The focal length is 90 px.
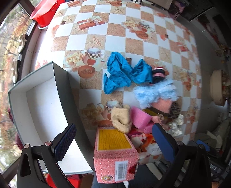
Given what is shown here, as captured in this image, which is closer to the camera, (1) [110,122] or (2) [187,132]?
(1) [110,122]

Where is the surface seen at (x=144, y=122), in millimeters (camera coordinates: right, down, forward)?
(70, 70, 208)

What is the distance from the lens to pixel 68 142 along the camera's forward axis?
80 mm

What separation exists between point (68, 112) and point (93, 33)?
26.0cm

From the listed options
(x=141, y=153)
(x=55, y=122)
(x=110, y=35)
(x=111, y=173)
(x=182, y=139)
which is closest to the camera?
(x=111, y=173)

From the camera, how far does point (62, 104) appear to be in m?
0.162

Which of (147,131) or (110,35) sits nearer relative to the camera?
(147,131)

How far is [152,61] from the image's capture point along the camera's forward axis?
11.22 inches

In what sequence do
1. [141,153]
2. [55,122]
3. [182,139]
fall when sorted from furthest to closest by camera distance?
[182,139] → [55,122] → [141,153]

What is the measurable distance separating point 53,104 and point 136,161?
0.273 m

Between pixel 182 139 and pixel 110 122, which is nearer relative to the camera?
pixel 110 122

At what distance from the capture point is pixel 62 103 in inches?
6.21

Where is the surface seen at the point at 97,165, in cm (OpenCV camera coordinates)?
(-3.0, 11.9, 11.5)

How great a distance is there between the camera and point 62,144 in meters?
0.067

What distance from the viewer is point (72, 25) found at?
23.8 cm

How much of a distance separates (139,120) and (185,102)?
27.2cm

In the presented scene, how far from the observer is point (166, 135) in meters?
0.075

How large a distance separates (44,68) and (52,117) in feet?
0.538

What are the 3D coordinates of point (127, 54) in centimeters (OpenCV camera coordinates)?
(3.7, -12.7, 27.2)

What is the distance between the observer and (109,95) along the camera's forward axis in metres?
0.266

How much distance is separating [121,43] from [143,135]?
0.947 feet

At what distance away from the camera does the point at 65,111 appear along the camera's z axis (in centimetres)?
16.2

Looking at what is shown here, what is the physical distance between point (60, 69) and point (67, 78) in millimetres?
44
